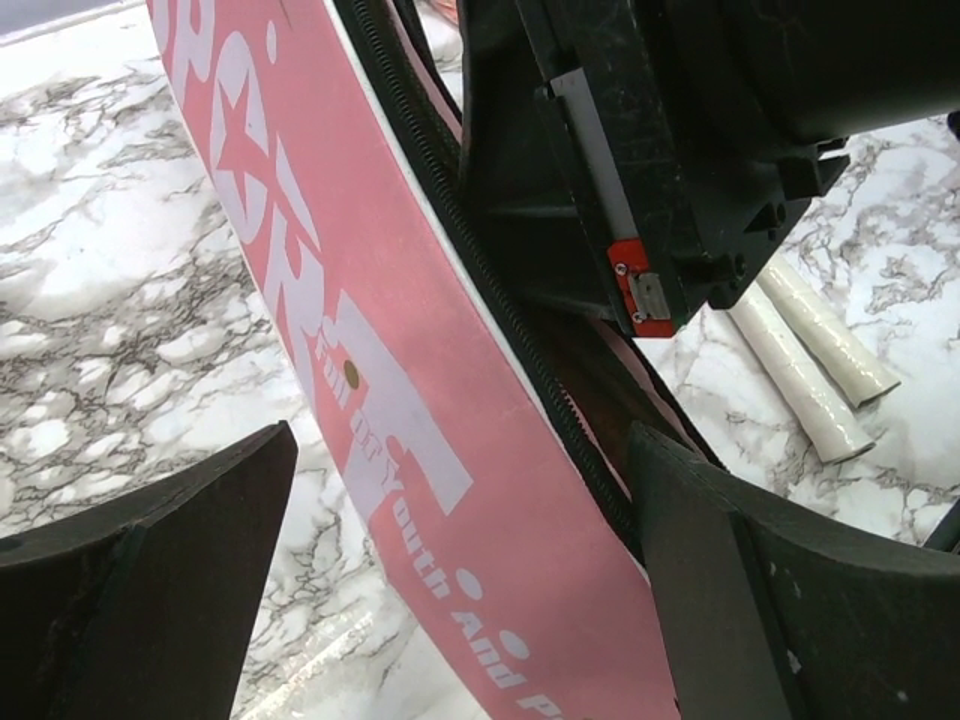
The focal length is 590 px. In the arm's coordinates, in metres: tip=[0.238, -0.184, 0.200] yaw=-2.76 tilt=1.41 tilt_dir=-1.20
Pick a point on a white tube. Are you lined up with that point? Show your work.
White tube: at (825, 416)
Spot straight below the gripper: (452, 491)
Gap right in the picture ~ 0.229 m
Gap up in the picture ~ 0.095 m
Picture right, in the arm's axes = (cos(yaw), sin(yaw)) = (cos(-2.76), sin(-2.76)) = (-0.928, -0.372)
Picture up, in the arm's axes = (-sin(yaw), cos(yaw)) = (0.372, -0.928)
Move = gap right * picture right + gap up * picture up = 0.229 * (-0.928, -0.372) + 0.095 * (0.372, -0.928) = (-0.177, -0.173) m
Target = tip + move = (0.238, -0.184) + (-0.177, -0.173) = (0.061, -0.357) m
Length of the move = sqrt((-0.177)**2 + (-0.173)**2) = 0.248 m
Lined up (within 0.02 m)? 0.248 >= 0.02, so no
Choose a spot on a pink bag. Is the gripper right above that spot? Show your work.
Pink bag: at (425, 368)
Spot straight below the gripper: (452, 491)
Gap right in the picture ~ -0.010 m
Gap up in the picture ~ 0.030 m
Picture right, in the arm's axes = (cos(yaw), sin(yaw)) = (cos(-2.76), sin(-2.76)) = (-0.928, -0.372)
Picture up, in the arm's axes = (-sin(yaw), cos(yaw)) = (0.372, -0.928)
Move = gap right * picture right + gap up * picture up = -0.010 * (-0.928, -0.372) + 0.030 * (0.372, -0.928) = (0.020, -0.024) m
Target = tip + move = (0.238, -0.184) + (0.020, -0.024) = (0.258, -0.208) m
Length of the move = sqrt(0.020**2 + (-0.024)**2) = 0.031 m
Lined up (within 0.02 m)? 0.031 >= 0.02, so no
